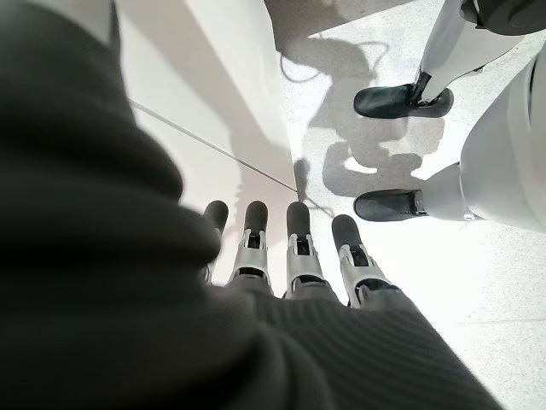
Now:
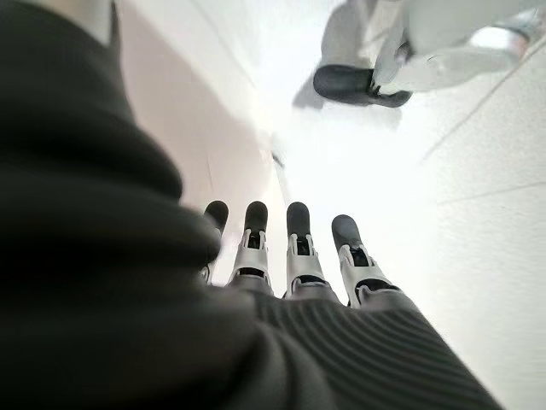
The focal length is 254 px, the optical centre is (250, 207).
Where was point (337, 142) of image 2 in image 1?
[374, 239]
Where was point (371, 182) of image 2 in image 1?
[410, 284]
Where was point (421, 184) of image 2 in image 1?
[465, 294]
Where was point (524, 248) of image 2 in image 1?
out of view
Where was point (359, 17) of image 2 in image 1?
[399, 131]
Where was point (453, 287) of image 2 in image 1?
out of view
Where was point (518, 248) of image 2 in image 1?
out of view
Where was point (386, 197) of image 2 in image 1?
[426, 302]
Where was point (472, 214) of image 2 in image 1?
[523, 335]
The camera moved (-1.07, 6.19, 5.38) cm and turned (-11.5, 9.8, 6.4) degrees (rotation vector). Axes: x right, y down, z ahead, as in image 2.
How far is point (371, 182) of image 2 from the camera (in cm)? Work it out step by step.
Match in image 1: (410, 284)
Lens distortion: small
Without the rotation = (410, 284) rotated by (11.5, -9.8, -6.4) degrees = (355, 213)
Parallax in y = 213 - 182 = 31 px
Pixels from centre = 213 - 207 = 6 px
Depth = (focal length · move down - pixels from centre · move ahead) / parallax = (254 · 6.19 - 6 · 5.38) / 31 = (1572.26 - 32.28) / 31 = 1539.98 / 31 = 49.7 cm
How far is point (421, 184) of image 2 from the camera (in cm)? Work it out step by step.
Match in image 1: (465, 294)
Lens distortion: small
Without the rotation = (465, 294) rotated by (11.5, -9.8, -6.4) degrees = (398, 215)
Parallax in y = 215 - 184 = 31 px
Pixels from centre = 215 - 207 = 8 px
Depth = (focal length · move down - pixels from centre · move ahead) / parallax = (254 · 6.19 - 8 · 5.38) / 31 = (1572.26 - 43.04) / 31 = 1529.22 / 31 = 49.3 cm
